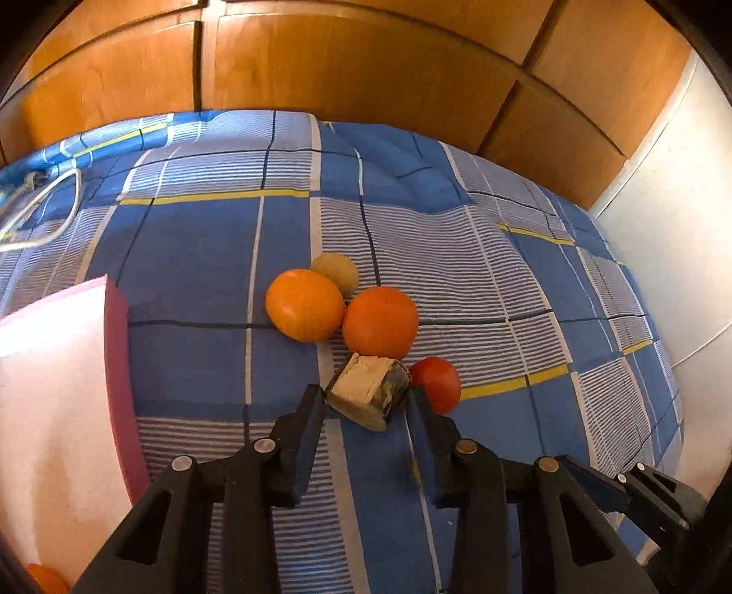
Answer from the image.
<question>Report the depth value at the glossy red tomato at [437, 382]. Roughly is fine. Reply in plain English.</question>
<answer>Maybe 5 inches.</answer>
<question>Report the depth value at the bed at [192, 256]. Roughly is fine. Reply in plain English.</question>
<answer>Maybe 6 inches.</answer>
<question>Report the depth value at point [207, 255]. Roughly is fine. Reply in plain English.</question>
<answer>Maybe 6 inches.</answer>
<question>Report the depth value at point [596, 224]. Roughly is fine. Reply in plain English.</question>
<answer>Maybe 15 inches.</answer>
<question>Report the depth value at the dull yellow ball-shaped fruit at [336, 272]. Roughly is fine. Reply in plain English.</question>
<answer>Maybe 6 inches.</answer>
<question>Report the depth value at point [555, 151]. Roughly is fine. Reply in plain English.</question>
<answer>Maybe 13 inches.</answer>
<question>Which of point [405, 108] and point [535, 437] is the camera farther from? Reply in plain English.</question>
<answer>Point [405, 108] lies farther out.</answer>
